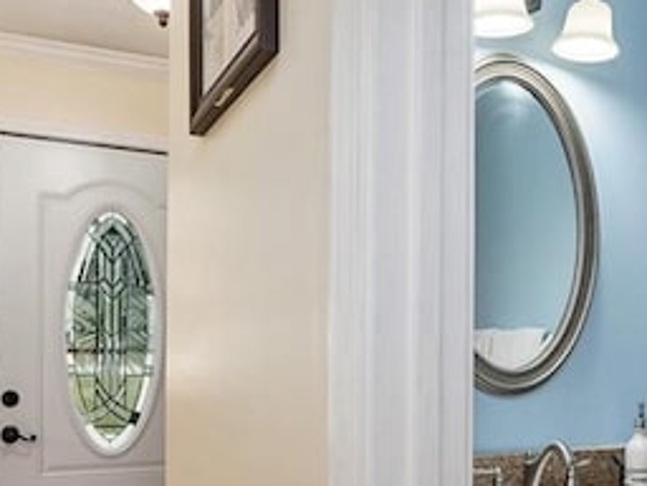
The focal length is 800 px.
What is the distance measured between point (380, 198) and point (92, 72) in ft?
9.71

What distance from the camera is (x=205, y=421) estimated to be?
1.39 meters

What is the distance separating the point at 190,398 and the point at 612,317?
1.08 meters

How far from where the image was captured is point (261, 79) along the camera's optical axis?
1178 millimetres

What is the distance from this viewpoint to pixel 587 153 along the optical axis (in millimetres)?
1986

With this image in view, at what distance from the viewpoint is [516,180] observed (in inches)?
76.2

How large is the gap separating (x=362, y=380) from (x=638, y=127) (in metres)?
1.52

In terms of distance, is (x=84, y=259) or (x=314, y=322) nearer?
(x=314, y=322)

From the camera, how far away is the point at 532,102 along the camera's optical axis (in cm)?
197

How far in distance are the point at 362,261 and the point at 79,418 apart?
2.79 metres

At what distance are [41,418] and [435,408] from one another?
9.12 feet

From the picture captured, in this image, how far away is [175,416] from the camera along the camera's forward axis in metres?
1.63

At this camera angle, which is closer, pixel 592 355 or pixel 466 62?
pixel 466 62

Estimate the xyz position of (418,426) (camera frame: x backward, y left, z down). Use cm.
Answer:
(-83, -10, 20)

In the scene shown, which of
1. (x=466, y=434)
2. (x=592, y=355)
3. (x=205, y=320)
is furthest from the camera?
(x=592, y=355)

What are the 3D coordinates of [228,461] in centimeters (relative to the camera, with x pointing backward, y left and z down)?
(-126, 15, 35)

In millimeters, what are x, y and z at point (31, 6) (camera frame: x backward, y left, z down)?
(-3141, 1055, -840)

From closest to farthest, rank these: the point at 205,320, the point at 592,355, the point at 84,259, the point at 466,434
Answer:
the point at 466,434
the point at 205,320
the point at 592,355
the point at 84,259

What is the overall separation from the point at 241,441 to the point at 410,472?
430 mm

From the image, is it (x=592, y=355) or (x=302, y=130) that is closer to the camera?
(x=302, y=130)

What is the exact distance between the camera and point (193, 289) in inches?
59.6

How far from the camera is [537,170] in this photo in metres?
1.96

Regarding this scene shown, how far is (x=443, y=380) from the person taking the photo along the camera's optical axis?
0.85 m
